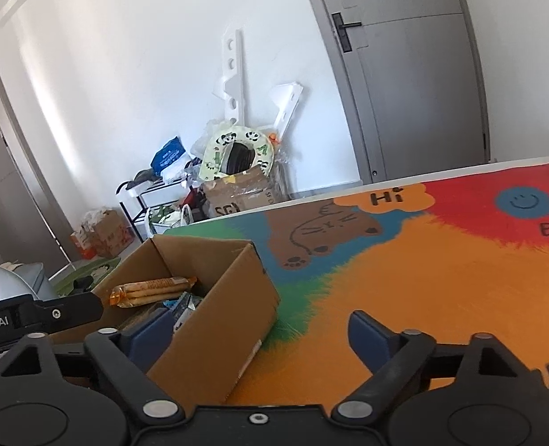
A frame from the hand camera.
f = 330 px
### what depth is point (x=242, y=148) at
Report lengths in m.
1.72

### Which one's further back, point (x=82, y=164) or point (x=273, y=82)?
point (x=82, y=164)

### Which is farther from the spot the photo was taken from, point (x=511, y=75) or point (x=450, y=25)?
point (x=450, y=25)

### Determine the distance from point (x=376, y=180) to point (x=273, y=82). Report lengths in m.
0.83

### quick q: point (x=376, y=180) under 1.1 m from the cam?
No.

### what depth is point (x=468, y=74) at
Report lengths in m.
1.48

